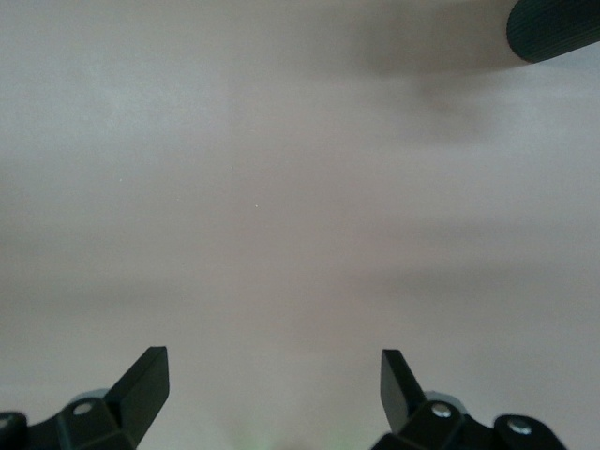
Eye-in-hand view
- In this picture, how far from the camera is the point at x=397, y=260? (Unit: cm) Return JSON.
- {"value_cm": 59.0}
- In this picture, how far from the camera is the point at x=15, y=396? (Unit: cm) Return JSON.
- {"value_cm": 64.2}
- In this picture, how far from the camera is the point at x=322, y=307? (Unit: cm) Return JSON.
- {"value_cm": 60.8}
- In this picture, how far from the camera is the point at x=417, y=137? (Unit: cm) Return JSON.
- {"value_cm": 54.8}
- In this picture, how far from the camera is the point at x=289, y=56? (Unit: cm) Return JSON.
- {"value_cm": 52.4}
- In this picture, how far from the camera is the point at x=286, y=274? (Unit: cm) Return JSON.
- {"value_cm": 59.5}
